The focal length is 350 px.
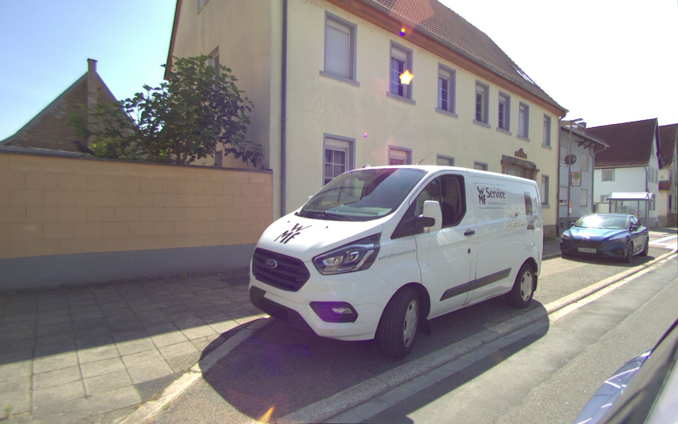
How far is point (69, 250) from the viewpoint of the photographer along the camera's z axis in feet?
18.3

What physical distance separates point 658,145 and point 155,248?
154 feet

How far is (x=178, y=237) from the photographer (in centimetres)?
662

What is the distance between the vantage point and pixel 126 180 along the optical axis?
239 inches

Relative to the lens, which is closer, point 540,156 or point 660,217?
point 540,156

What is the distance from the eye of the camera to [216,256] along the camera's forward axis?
7020 mm

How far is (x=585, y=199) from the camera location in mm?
27598

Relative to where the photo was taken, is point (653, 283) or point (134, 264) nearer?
point (134, 264)

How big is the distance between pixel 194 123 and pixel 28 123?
22.5 metres

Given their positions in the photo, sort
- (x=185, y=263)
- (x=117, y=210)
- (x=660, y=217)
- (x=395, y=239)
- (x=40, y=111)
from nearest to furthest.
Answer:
1. (x=395, y=239)
2. (x=117, y=210)
3. (x=185, y=263)
4. (x=40, y=111)
5. (x=660, y=217)

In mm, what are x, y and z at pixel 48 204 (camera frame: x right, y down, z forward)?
(-4435, -45, 5431)

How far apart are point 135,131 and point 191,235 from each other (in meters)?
2.31

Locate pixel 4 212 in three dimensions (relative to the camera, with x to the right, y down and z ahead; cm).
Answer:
(-481, 6, 511)

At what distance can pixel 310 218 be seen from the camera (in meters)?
3.88

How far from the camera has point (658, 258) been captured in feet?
36.3

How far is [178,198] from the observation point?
663 centimetres

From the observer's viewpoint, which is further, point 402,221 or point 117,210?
point 117,210

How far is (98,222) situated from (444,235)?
552 cm

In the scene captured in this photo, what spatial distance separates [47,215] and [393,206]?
17.7 feet

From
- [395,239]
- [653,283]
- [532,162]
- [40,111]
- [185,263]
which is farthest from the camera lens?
[40,111]

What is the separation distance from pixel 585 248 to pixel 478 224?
8.92 meters

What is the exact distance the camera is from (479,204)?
4348mm

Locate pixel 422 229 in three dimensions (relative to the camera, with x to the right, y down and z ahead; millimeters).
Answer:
(906, 212, 3590)
